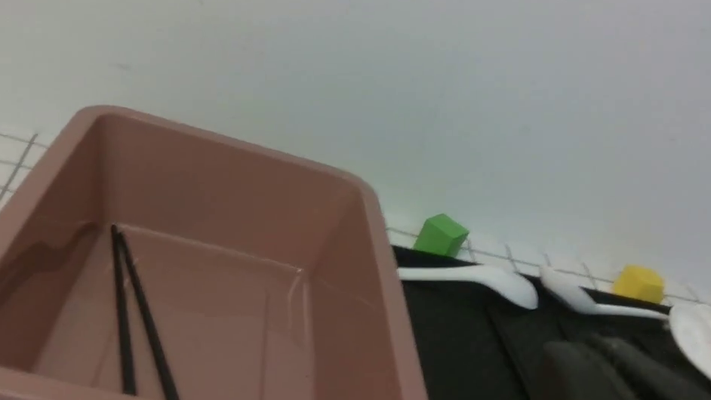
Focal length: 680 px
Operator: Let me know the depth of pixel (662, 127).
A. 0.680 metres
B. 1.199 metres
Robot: A.
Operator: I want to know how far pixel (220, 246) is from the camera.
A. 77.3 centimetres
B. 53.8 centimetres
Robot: B.
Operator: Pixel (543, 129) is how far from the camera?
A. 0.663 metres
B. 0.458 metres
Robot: A.
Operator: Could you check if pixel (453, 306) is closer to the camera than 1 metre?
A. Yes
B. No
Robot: A.
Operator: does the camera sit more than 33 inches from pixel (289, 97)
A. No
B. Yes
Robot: A.
